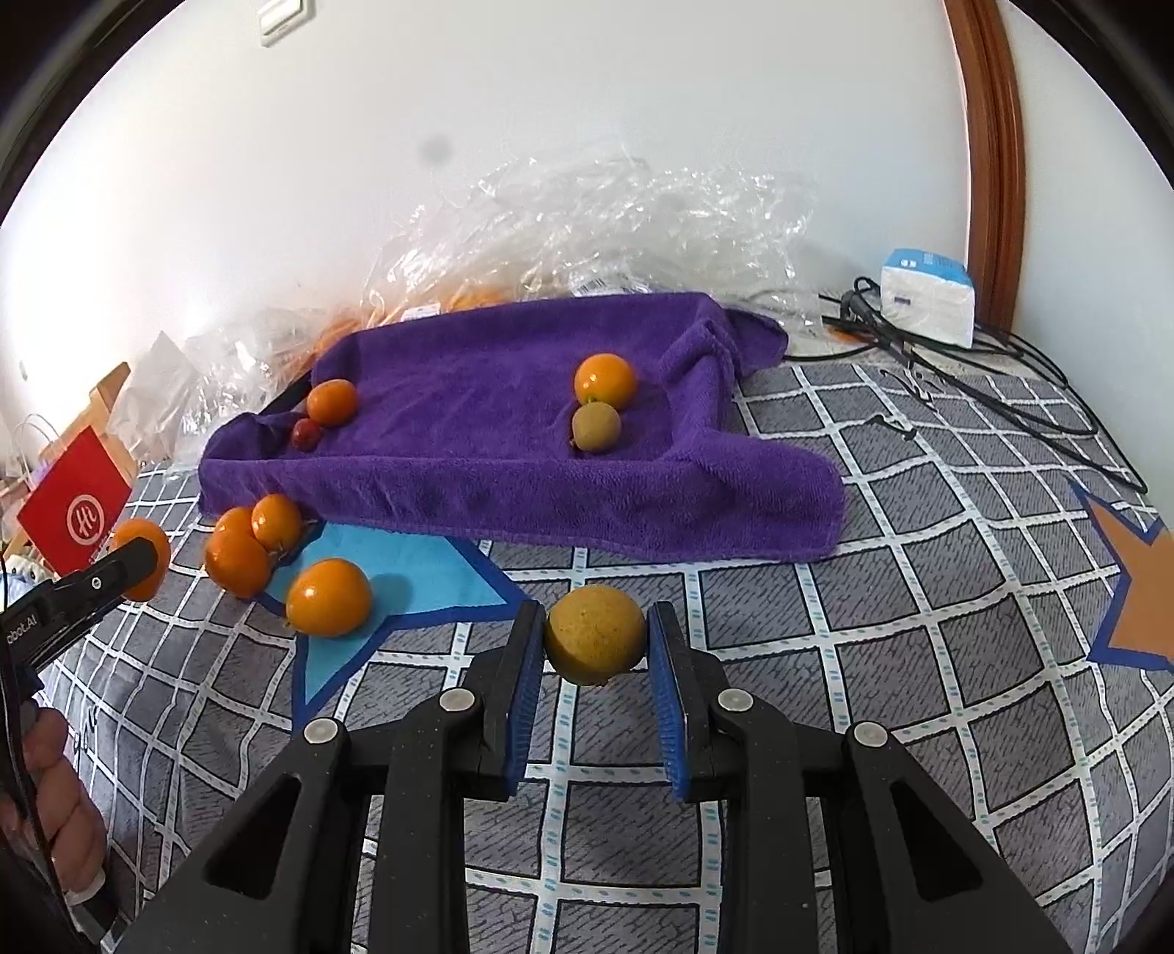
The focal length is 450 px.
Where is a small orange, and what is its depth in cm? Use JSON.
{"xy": [605, 379], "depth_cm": 22.9}
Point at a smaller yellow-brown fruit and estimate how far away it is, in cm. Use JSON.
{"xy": [596, 422], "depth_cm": 21.1}
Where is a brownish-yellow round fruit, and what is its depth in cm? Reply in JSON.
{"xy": [596, 637], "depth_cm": 10.4}
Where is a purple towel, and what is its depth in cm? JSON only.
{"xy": [458, 439], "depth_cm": 24.9}
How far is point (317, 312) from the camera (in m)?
0.417
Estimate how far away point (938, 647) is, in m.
0.115
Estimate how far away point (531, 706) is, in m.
0.086
